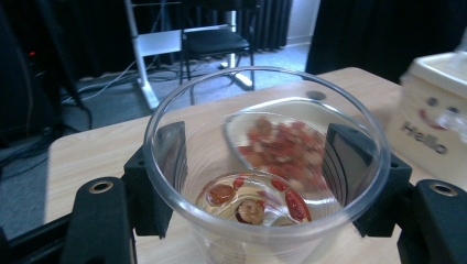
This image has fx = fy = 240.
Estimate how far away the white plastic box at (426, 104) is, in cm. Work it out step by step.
True size: about 17.7 cm
Edges: (426, 57), (426, 169)
Apparent size = 169 - 57 = 112 px
Depth = focal length * true size / apparent size = 240 * 17.7 / 112 = 37.9 cm
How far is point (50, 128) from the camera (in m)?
1.307
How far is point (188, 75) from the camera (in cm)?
145.1
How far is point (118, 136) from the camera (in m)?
0.431
